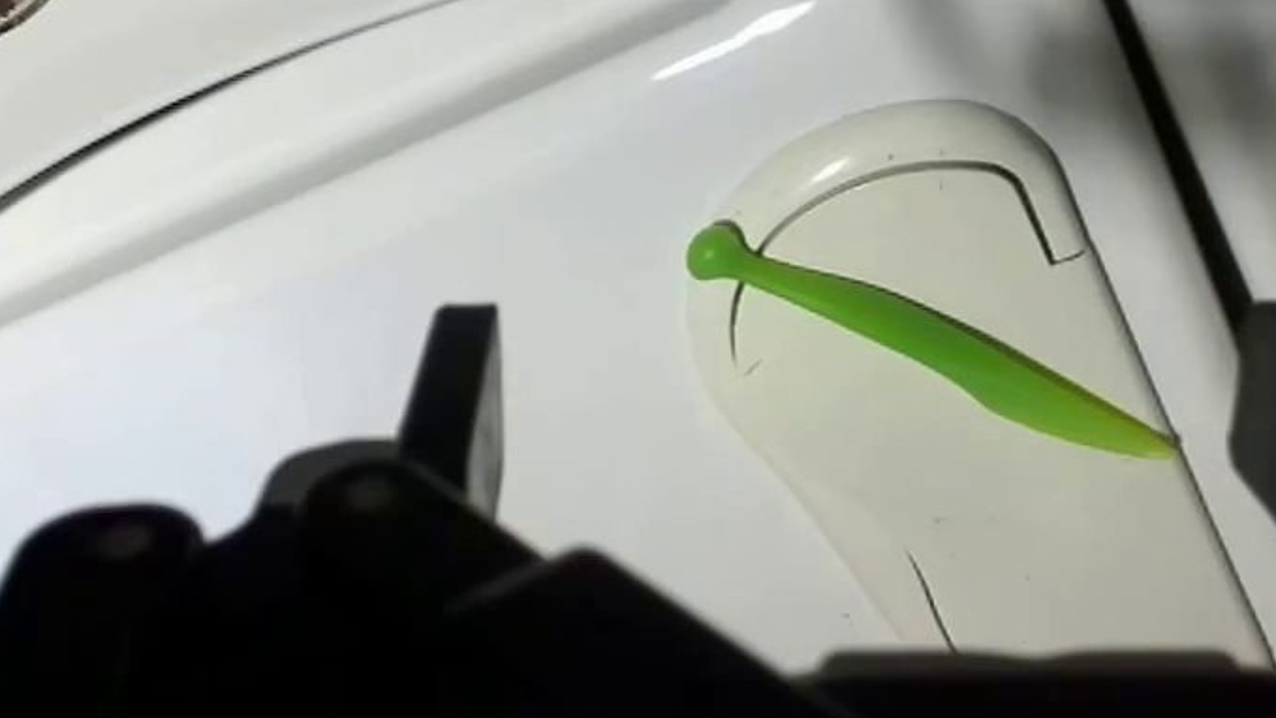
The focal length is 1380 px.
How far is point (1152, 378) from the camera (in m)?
0.452
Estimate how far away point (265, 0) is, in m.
0.458
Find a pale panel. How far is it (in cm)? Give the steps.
Location: (1060, 570)
Endpoints: (797, 501), (1139, 353)
Size in pixels = √((1139 − 797)² + (501 − 353)²) = 373 px
True size ≈ 12.7 cm
Distance = focal length × true size ÷ size in pixels = 1380 × 12.7 ÷ 373 = 47.0 cm
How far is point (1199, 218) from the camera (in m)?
0.437
